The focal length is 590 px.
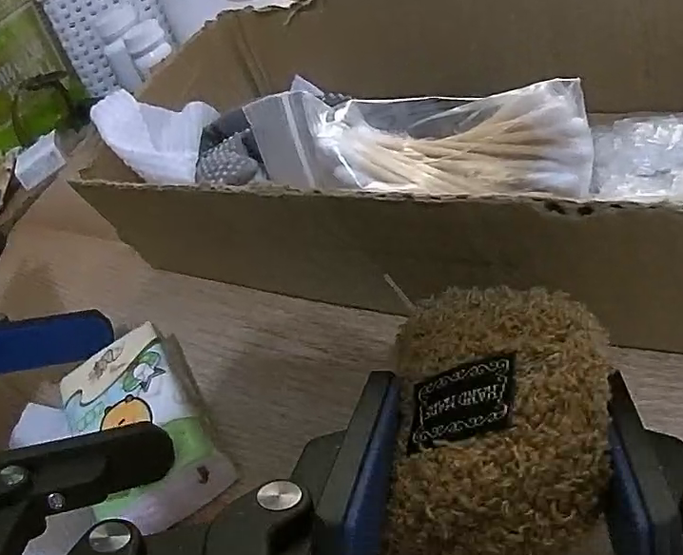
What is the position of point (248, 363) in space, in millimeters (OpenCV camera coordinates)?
(-35, 31, 212)

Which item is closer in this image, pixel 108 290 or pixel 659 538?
pixel 659 538

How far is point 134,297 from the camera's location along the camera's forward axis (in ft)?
0.879

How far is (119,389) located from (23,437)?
0.225ft

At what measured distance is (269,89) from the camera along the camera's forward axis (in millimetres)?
304

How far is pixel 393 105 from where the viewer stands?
160mm

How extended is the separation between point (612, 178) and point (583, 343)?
0.069 metres

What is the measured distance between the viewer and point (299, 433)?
0.600 ft

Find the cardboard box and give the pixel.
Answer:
(463, 266)

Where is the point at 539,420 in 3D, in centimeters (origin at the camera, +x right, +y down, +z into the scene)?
(3.2, 2.4, 9.1)

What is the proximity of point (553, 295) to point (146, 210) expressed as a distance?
152mm

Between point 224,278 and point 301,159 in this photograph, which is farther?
point 224,278

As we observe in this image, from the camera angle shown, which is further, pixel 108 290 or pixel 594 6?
pixel 108 290

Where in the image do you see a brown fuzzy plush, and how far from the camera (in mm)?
(497, 438), 92 mm

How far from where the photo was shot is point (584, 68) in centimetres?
20.8

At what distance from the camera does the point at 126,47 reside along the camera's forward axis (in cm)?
38.6

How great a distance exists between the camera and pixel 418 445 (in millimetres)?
102

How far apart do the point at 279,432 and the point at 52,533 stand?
10.3 cm

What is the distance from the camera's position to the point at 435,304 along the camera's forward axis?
0.424 feet
